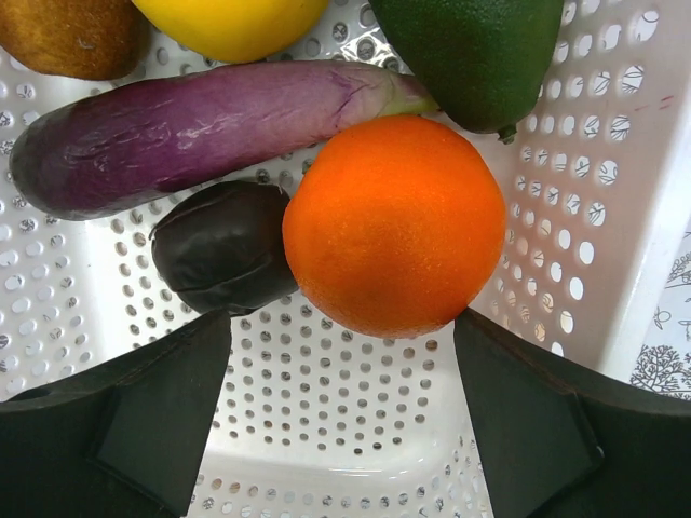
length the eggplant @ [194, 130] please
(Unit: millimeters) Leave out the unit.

146

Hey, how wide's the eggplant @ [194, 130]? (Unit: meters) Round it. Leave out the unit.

0.04

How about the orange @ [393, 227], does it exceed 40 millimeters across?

Yes.

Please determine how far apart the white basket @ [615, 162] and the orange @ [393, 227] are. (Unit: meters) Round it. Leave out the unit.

0.06

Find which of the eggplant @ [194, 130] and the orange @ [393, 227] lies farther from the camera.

eggplant

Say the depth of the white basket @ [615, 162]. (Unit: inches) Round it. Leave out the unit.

4

